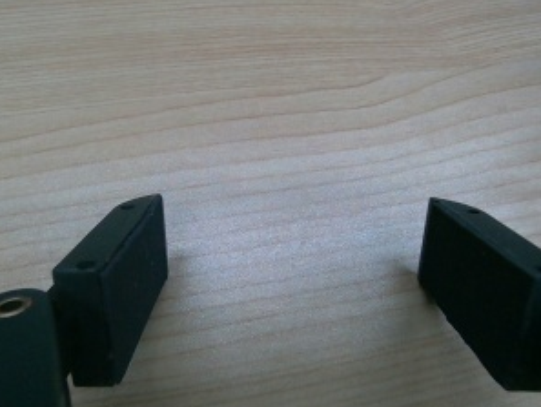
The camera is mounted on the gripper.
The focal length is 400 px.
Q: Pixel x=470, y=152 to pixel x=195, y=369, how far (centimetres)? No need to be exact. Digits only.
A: 11
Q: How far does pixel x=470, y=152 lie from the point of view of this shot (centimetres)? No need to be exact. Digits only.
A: 13
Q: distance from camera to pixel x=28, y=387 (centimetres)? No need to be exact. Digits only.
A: 5
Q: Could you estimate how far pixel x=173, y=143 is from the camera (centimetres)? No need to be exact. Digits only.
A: 13
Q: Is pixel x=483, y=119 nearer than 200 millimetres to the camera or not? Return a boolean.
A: True
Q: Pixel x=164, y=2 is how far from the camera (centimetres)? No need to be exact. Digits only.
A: 16
